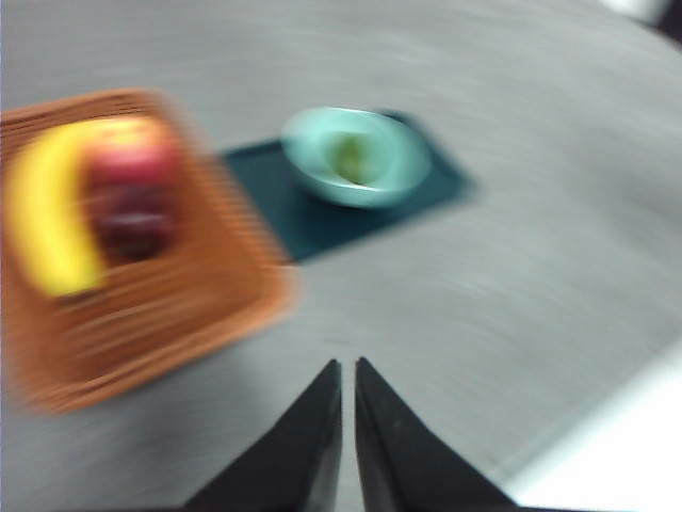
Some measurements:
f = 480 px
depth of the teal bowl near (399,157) 52.4cm
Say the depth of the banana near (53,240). 37.6cm
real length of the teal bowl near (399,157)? 17.1cm
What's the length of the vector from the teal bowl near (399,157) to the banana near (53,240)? 33.2cm
